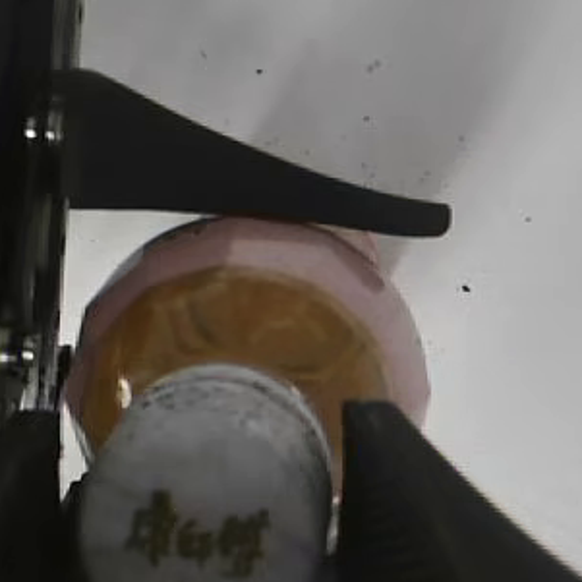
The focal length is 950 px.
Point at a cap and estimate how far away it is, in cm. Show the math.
Position in the image: (202, 530)
Edge pixels: (78, 509), (331, 509)
Span in the image = 331 - 78 = 253 px
Actual span: about 2.9 cm
Depth = focal length * actual span / span in the image = 950 * 2.9 / 253 = 10.9 cm
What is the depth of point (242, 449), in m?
0.107
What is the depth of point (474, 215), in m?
0.313
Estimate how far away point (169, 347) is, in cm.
15.1
